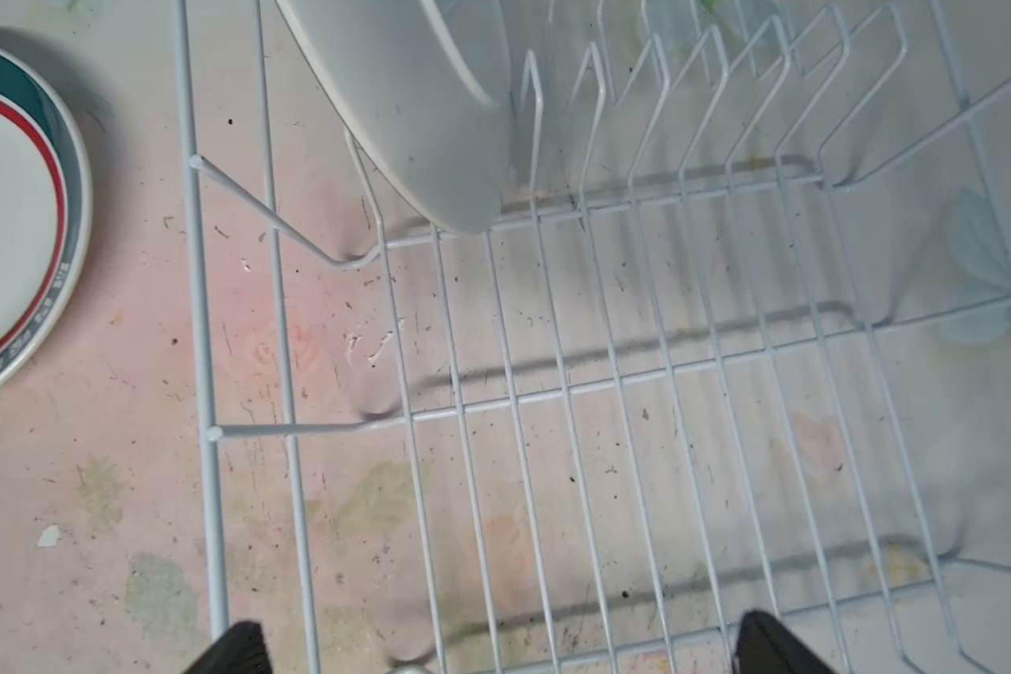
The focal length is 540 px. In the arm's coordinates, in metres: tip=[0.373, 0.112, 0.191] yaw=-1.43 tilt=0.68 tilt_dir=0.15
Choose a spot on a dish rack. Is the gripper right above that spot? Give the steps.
Dish rack: at (626, 193)
Where the gripper would land: (493, 522)
Gap right in the image ≈ 0.074 m
Gap up in the image ≈ 0.165 m
Image right, in the arm's axes = (cos(yaw), sin(yaw)) = (cos(-1.43), sin(-1.43)) = (0.140, -0.990)
Image up, in the arm's axes = (-sin(yaw), cos(yaw)) = (0.990, 0.140)
Move = gap right * image right + gap up * image up = 0.074 * (0.140, -0.990) + 0.165 * (0.990, 0.140) = (0.174, -0.050) m
Goal = tip + move = (0.373, 0.112) + (0.174, -0.050) = (0.547, 0.062) m
Length of the move = sqrt(0.174^2 + (-0.050)^2) = 0.181 m
Lined up (within 0.02 m)? 0.181 >= 0.02, so no
